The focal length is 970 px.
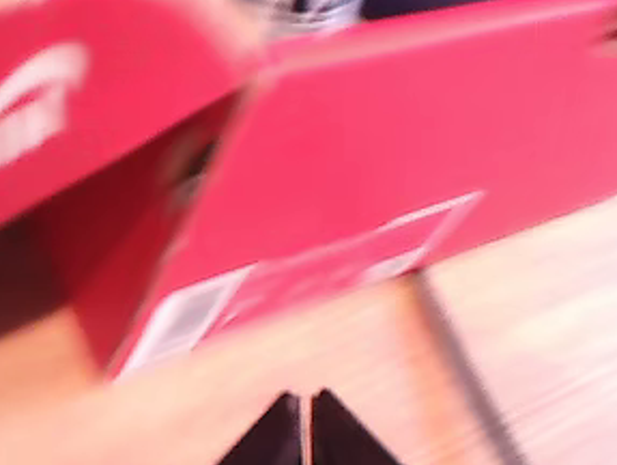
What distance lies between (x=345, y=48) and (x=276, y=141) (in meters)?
0.022

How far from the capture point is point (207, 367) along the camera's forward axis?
248mm

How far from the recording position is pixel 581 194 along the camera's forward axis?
0.310 metres

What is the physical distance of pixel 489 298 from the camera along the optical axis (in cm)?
29.8

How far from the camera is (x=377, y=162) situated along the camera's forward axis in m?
0.198

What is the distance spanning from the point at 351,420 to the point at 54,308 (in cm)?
13.7

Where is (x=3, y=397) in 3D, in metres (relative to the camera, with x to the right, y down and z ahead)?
(-0.070, 0.038, 0.223)

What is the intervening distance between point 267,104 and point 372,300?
13.4 cm

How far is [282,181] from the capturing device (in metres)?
0.184

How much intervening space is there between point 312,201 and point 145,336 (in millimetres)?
52

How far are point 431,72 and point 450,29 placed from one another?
1.0cm

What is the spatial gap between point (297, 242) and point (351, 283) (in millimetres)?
56

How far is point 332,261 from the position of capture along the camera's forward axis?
0.243m

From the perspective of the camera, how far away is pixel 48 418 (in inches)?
8.83

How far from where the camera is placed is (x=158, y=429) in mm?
233

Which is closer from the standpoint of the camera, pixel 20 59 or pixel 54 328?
pixel 20 59

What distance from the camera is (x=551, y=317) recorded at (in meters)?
0.304

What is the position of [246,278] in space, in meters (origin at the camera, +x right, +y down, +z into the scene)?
(-0.014, 0.011, 0.220)

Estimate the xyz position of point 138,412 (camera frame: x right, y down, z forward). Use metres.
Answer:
(-0.041, 0.043, 0.234)
